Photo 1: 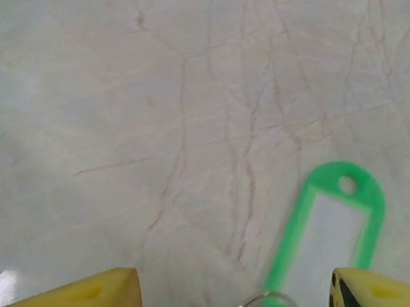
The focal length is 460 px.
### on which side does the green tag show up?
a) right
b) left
a

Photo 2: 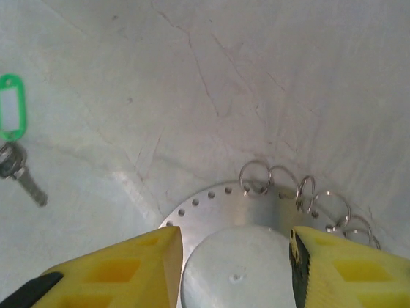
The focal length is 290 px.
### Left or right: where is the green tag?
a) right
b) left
b

